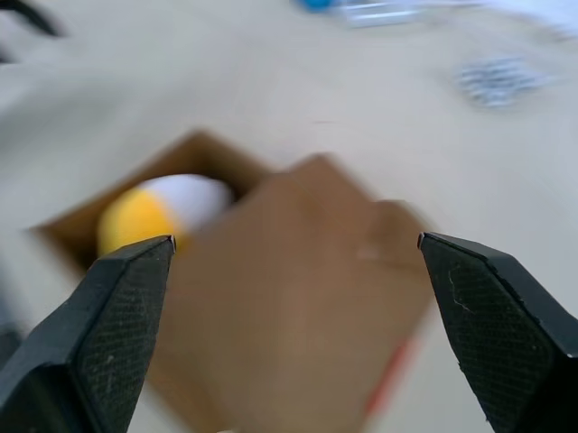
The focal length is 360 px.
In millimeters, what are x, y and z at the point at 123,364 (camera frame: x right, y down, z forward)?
(-30, 29, 68)

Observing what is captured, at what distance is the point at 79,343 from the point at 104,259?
0.026 meters

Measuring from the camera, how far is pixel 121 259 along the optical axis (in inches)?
2.96

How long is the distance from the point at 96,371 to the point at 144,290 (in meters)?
0.024

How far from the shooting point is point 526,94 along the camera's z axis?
0.420 m

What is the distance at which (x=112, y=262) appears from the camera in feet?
0.243

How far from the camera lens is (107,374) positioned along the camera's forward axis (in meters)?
0.062

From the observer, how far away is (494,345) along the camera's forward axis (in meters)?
0.068

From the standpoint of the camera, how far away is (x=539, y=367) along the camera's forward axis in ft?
0.188

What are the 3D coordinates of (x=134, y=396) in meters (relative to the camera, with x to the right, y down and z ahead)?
(-0.031, 0.038, 0.074)

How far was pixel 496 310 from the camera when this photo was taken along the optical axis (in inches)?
2.65

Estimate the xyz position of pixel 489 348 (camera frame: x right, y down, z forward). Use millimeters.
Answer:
(41, 27, 69)

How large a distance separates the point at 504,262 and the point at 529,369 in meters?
0.021

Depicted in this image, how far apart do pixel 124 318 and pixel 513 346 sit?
7.3cm

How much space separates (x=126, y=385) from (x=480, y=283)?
0.244 feet

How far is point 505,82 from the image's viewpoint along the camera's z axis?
16.45 inches

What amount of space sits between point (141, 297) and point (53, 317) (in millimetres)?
19

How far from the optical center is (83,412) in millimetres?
56
